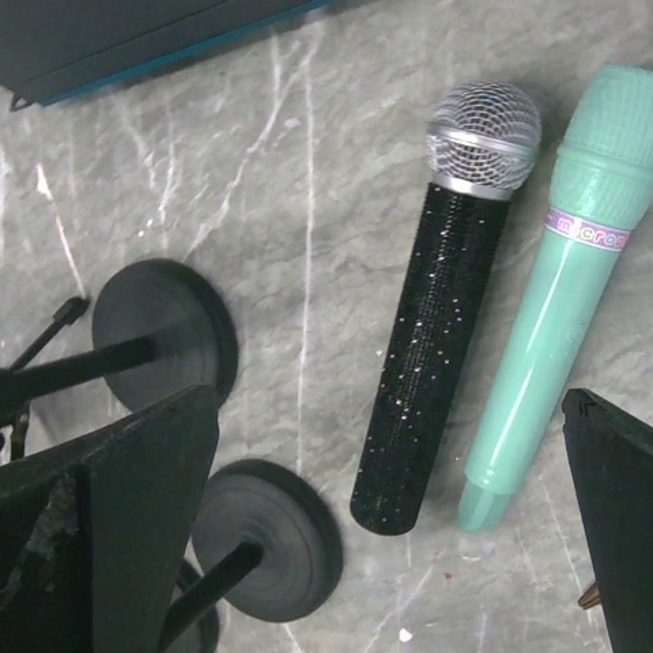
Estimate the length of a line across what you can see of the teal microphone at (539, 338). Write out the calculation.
True size ≈ 23.7 cm
Endpoints: (462, 527), (648, 71)
Apparent size = √((648 − 462)² + (527 − 71)²) = 492 px
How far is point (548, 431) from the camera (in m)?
0.31
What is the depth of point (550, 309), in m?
0.26
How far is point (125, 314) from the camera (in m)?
0.38
